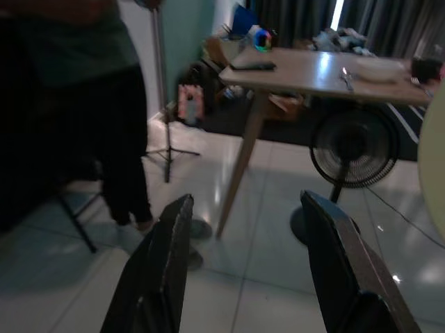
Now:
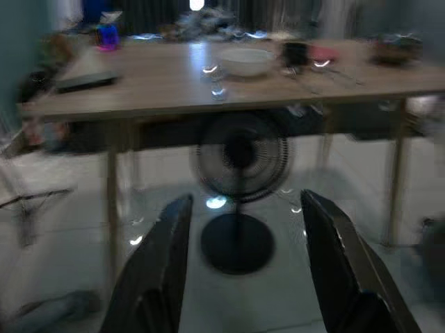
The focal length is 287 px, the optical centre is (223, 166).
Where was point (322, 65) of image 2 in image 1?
out of view
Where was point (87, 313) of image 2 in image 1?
[201, 237]
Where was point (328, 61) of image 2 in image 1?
out of view
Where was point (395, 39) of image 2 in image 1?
out of view
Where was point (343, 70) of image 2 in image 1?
out of view
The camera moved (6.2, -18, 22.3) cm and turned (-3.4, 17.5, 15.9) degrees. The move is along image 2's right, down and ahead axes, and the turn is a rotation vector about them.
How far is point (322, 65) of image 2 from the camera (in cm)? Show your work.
Same point in image 1: out of view, so can't triangulate
Depth by eye ≈ 86.1 cm
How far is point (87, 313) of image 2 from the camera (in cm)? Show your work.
Same point in image 1: (201, 237)
Lens distortion: small
Without the rotation = (201, 237) rotated by (3.4, -17.5, -15.9) degrees = (130, 239)
Disparity in y = 239 - 313 = -74 px
Pixels from centre = 239 - 166 = 73 px
Depth = (focal length × move down - pixels from centre × move ahead) / disparity = (287 × (-18) - 73 × 22.3) / (-74) = (-5166 - 1627.9) / (-74) = -6793.9 / (-74) = 91.8 cm
